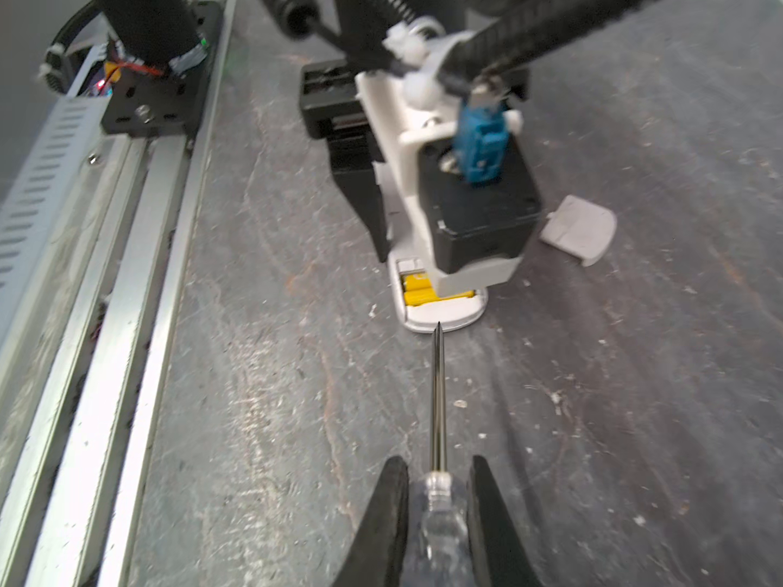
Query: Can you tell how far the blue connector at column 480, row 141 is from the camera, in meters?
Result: Maybe 0.097 meters.
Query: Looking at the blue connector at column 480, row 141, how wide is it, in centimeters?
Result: Looks like 1.6 centimeters.
